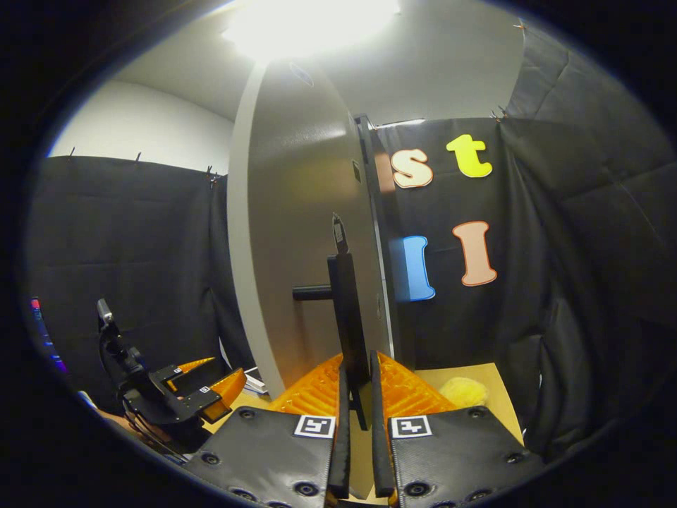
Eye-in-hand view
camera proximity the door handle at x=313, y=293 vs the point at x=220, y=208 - the door handle at x=313, y=293
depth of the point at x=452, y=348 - 82 cm
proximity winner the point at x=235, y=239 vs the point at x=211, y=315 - the point at x=235, y=239
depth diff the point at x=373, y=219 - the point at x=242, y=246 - 31 cm
